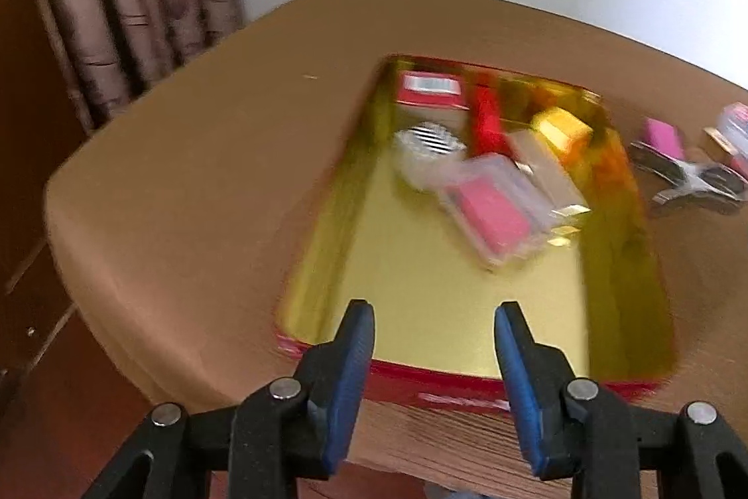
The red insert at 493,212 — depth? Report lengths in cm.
25.0 cm

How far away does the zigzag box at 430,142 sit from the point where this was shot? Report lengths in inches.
10.3 in

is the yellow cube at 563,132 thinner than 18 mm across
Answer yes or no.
no

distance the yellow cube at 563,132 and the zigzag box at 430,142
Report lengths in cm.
10.5 cm

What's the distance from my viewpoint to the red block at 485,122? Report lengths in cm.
29.1 cm

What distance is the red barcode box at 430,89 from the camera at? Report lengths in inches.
11.1 in

